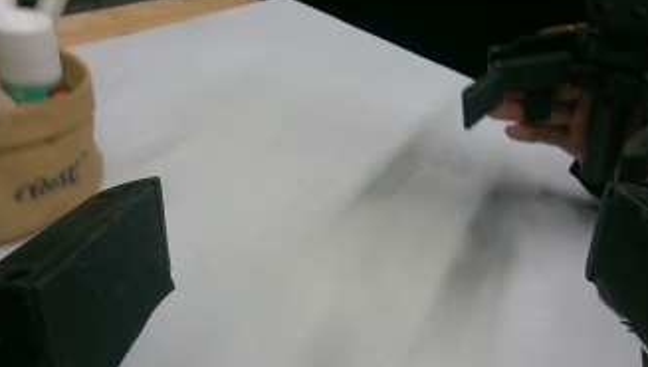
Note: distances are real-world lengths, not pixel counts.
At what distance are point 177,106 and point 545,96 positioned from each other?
0.28m

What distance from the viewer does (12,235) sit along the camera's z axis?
22.0 centimetres

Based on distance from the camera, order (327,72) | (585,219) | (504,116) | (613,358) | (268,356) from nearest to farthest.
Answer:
(268,356) → (613,358) → (504,116) → (585,219) → (327,72)

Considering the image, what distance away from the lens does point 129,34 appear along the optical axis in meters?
0.43

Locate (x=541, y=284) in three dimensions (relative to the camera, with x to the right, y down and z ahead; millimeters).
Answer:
(152, 71, 295)

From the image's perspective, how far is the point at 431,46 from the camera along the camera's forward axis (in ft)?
3.73

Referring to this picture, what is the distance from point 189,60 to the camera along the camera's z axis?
16.50 inches

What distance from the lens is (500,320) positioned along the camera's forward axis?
263 millimetres

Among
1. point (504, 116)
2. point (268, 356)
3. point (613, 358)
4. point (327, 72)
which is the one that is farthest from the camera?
point (327, 72)

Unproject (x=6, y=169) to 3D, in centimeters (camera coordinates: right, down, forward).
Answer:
(-14.4, -0.6, 19.9)

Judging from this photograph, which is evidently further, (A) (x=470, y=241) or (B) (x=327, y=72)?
(B) (x=327, y=72)

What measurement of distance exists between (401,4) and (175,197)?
3.420 feet

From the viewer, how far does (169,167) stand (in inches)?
11.74

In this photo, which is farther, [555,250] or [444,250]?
[555,250]

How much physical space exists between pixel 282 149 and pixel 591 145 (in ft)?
0.74

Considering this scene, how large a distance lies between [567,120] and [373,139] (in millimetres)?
156

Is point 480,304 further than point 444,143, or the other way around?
point 444,143

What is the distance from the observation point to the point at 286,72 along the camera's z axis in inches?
17.64

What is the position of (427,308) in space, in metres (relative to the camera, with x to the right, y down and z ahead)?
(0.062, 0.075, 0.257)

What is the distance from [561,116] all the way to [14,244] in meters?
0.36

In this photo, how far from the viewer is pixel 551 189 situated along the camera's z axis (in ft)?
1.30

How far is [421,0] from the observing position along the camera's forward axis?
43.84 inches

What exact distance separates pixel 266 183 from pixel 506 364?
7.47 inches
